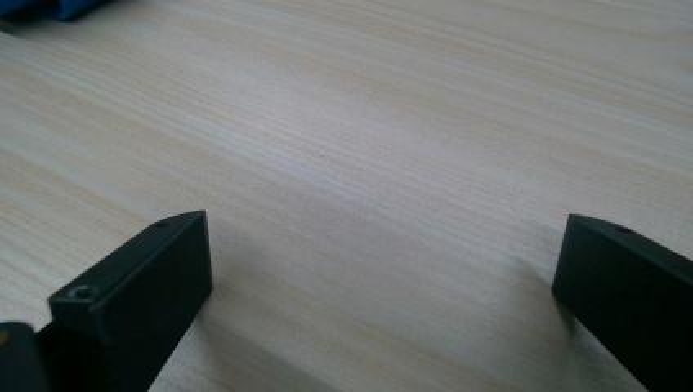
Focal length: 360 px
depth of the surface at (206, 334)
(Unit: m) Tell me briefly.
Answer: That's 0.091 m.
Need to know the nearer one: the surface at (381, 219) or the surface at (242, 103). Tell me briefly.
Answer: The surface at (381, 219) is the nearer one.
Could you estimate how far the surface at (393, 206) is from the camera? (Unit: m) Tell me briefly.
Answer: 0.107 m.
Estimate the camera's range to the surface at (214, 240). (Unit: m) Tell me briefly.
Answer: Roughly 0.102 m.
